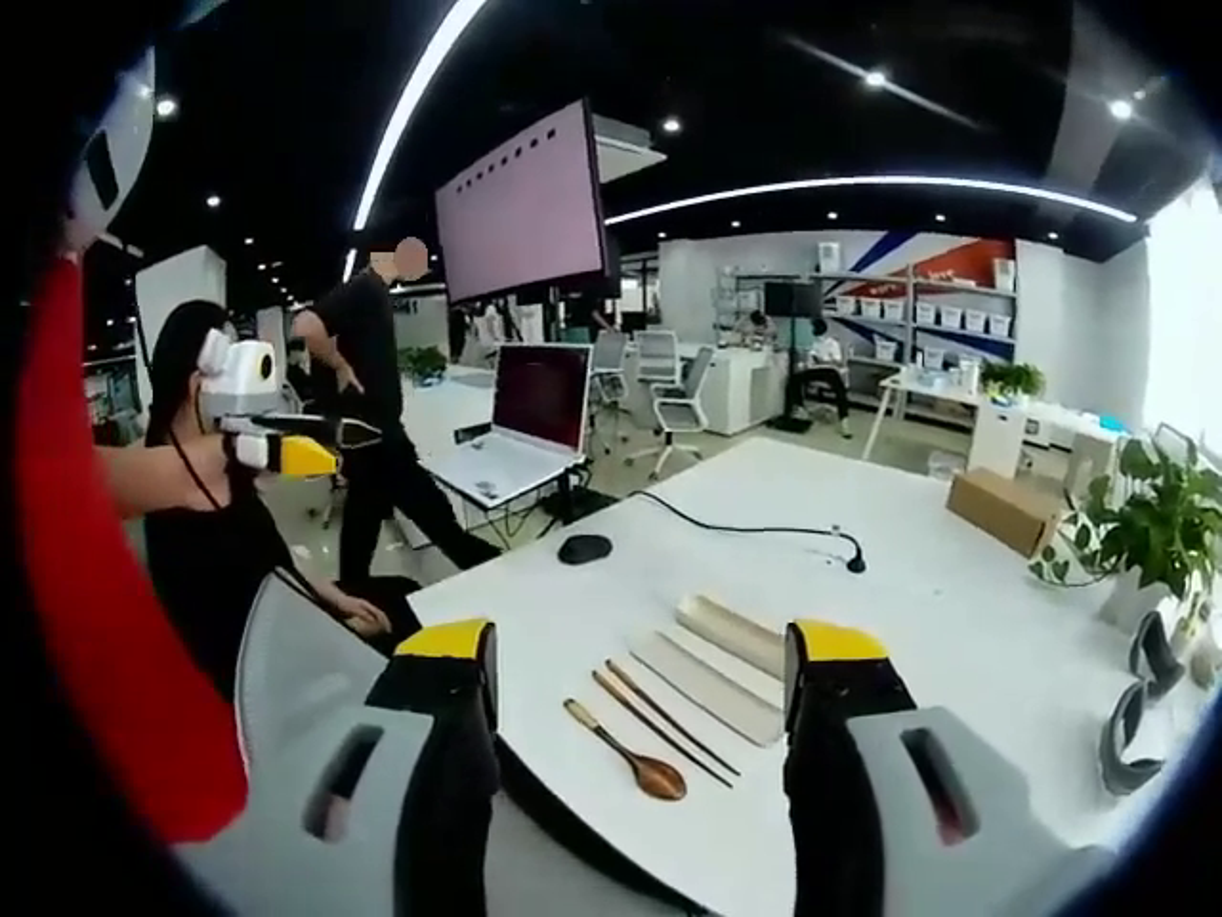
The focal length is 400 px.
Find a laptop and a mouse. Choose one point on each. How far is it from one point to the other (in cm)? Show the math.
Laptop: at (512, 436), depth: about 102.2 cm
Mouse: at (587, 549), depth: about 72.5 cm
Gap in the image plane: about 31.3 cm
Depth gap = 102.2 - 72.5 = 29.7 cm
Total distance = sqrt(gap in the image plane^2 + depth gap^2) = sqrt(31.3^2 + 29.7^2) = 43.1 cm
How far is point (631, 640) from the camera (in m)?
0.521
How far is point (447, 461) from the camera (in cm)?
91.1
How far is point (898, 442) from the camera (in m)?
3.500
